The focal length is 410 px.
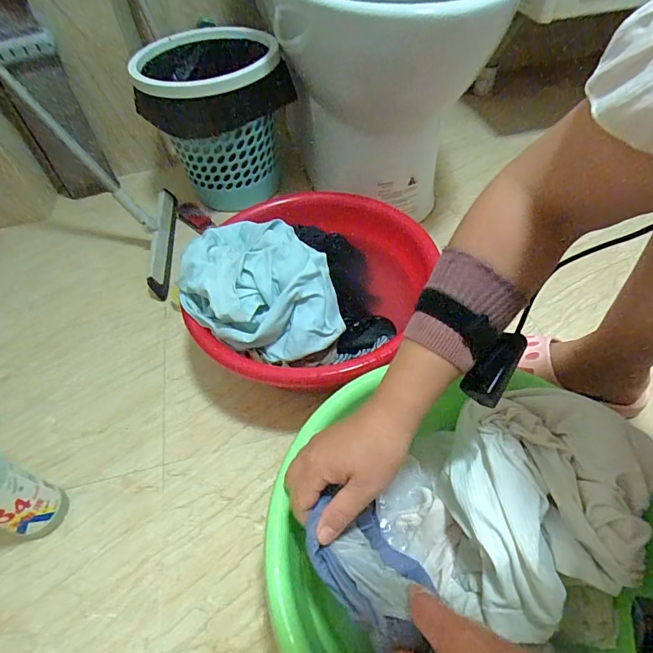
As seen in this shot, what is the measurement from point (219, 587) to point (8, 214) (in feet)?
2.935

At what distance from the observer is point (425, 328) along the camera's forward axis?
1.134ft

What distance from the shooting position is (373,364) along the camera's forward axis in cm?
49.0

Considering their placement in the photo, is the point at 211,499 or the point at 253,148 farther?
the point at 253,148

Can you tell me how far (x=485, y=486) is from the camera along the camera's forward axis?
1.316 ft

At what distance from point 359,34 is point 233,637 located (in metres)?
0.714

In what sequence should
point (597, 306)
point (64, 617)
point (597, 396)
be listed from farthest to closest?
1. point (597, 306)
2. point (597, 396)
3. point (64, 617)

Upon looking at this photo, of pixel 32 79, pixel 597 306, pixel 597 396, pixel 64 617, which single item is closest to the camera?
pixel 64 617

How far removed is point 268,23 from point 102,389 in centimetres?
69.0

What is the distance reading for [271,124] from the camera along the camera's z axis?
2.547 ft

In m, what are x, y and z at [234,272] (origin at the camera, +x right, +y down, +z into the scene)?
(-0.115, -0.068, 0.519)

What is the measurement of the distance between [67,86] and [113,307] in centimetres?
45.7

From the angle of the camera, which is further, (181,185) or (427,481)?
(181,185)

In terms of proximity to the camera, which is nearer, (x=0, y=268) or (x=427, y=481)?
(x=427, y=481)

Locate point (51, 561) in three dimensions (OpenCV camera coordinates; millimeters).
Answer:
(-329, 281, 494)

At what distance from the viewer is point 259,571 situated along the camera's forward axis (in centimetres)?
47.4

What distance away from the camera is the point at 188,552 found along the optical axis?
1.612 ft

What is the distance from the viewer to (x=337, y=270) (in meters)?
0.670

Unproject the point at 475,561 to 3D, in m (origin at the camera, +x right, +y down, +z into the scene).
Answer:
(0.149, 0.235, 0.412)

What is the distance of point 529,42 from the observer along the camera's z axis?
80.4cm

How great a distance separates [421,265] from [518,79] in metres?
0.561

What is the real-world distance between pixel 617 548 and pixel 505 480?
0.310 ft

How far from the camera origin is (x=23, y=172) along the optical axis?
879 mm
